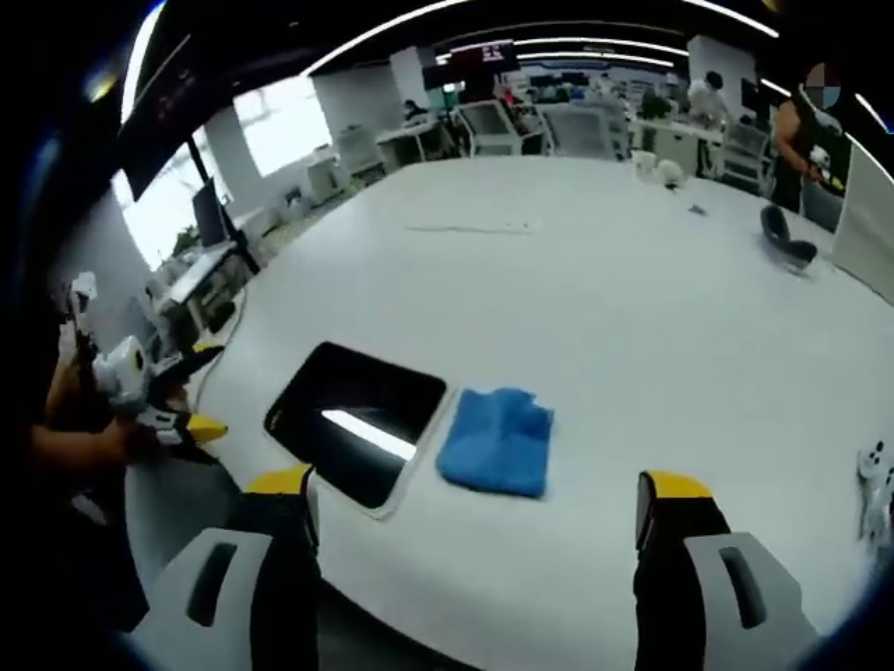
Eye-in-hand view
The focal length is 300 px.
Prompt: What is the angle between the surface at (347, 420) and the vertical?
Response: roughly 90°

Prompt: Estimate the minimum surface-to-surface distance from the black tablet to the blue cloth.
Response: roughly 27 mm

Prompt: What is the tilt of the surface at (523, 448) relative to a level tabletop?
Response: roughly 20°

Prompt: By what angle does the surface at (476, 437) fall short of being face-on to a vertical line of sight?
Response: roughly 20°

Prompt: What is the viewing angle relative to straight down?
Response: roughly 45°

